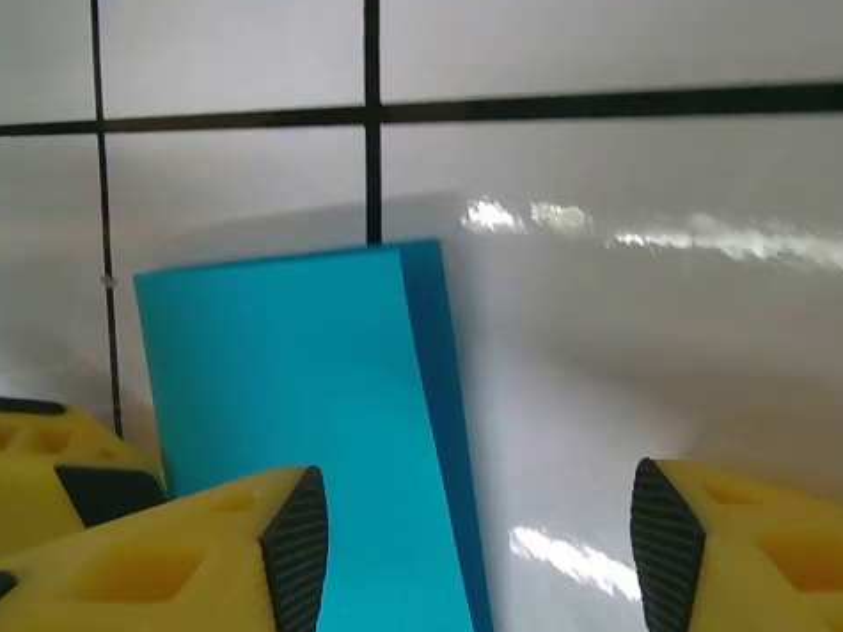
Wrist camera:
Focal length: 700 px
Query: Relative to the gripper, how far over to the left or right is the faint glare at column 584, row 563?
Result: Right: 0.7 inches
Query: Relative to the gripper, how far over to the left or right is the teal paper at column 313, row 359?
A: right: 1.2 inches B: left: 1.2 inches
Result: B
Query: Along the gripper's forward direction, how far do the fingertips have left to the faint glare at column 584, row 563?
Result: 0.3 inches
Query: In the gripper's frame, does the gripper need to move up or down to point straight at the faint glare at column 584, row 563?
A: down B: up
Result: A
